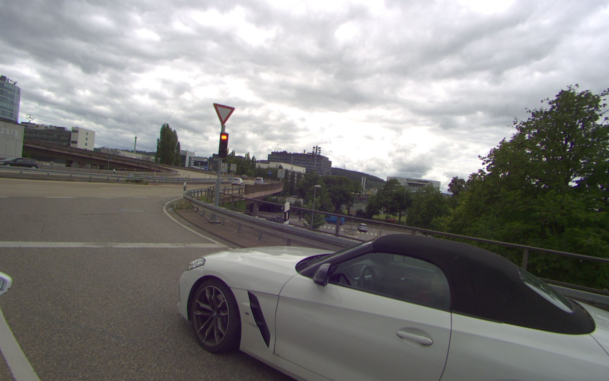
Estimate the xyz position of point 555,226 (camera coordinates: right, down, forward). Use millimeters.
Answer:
(12987, 1374, 16265)

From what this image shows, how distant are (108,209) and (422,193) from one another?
57.3 metres

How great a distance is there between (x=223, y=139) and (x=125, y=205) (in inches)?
275

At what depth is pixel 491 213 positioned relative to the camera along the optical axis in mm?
19230

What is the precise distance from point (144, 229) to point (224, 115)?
16.6 ft

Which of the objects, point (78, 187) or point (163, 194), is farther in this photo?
point (163, 194)

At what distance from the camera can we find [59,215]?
371 inches

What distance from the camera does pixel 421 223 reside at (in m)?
52.0

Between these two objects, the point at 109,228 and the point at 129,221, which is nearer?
the point at 109,228

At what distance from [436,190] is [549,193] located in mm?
46239

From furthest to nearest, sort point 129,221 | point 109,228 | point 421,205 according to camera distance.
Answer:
point 421,205 → point 129,221 → point 109,228

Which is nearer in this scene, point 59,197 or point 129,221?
point 129,221

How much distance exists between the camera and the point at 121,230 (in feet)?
27.5

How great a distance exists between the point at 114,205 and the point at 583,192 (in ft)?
72.0

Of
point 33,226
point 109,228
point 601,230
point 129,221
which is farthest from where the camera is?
point 601,230

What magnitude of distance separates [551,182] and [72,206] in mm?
21157

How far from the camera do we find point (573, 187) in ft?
52.1

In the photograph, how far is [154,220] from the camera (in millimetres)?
10948

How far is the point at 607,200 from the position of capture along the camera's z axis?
48.3ft

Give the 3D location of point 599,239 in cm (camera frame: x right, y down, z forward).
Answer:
(1029, 138, 1096)

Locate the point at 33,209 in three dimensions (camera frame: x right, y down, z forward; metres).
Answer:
(-8.63, 0.32, 9.91)

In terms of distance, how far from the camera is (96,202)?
14374mm

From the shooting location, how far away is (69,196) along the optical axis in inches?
613
